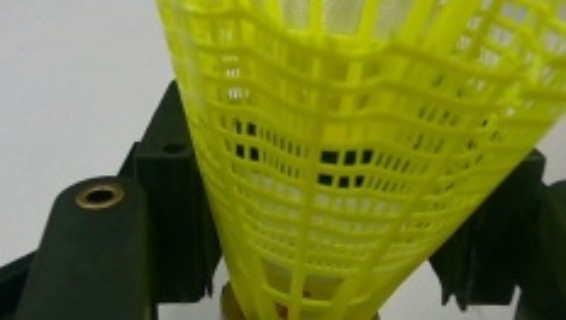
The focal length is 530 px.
<question>Is the spot at [28, 23] more in the foreground than the spot at [325, 309]?</question>
<answer>No.</answer>
<question>How far from the camera would you say the spot at [347, 86] is, in centimeters? No need to be exact.</question>
<answer>5</answer>
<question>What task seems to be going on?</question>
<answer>gripping a shuttlecock</answer>
<question>What is the true 3D distance from the spot at [347, 86] to the spot at [279, 289], in centimeters? No need to be exact.</question>
<answer>4</answer>
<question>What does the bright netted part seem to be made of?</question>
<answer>It seems to be made of thin, flexible plastic.</answer>
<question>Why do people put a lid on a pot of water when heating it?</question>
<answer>The lid keeps heat in, so the water boils sooner.</answer>
<question>what depth is the spot at [81, 81] at
Measure in centimeters. No need to be exact.</question>
<answer>26</answer>
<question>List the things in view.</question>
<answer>yellow shuttlecock, dark gripper fingers, pale surface</answer>
